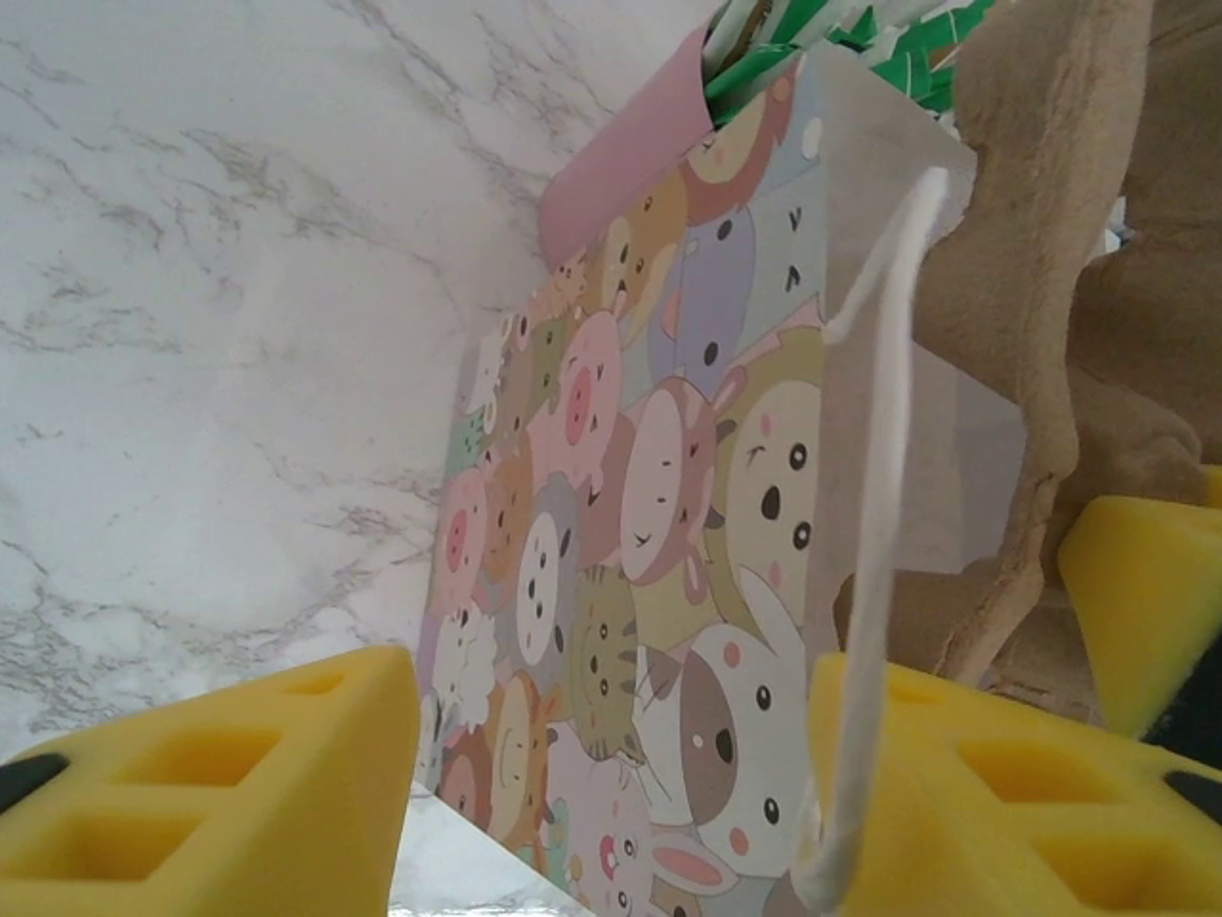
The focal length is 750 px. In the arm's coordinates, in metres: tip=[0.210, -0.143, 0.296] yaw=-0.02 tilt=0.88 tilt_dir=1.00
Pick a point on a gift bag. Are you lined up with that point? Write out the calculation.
Gift bag: pixel (646, 535)
Where the gripper would land, going straight down: (282, 628)
Error right in the image ≈ 0.059 m
Error up in the image ≈ 0.029 m
Image right, in the arm's axes = (cos(yaw), sin(yaw)) = (cos(-0.02), sin(-0.02)) = (1.000, -0.020)
Image up, in the arm's axes = (-sin(yaw), cos(yaw)) = (0.020, 1.000)
Move = error right * image right + error up * image up = 0.059 * (1.000, -0.020) + 0.029 * (0.020, 1.000) = (0.060, 0.028) m
Goal = tip + move = (0.210, -0.143) + (0.060, 0.028) = (0.270, -0.115) m
Length of the move = sqrt(0.060^2 + 0.028^2) = 0.066 m
Lined up (within 0.02 m)? 0.066 >= 0.02, so no
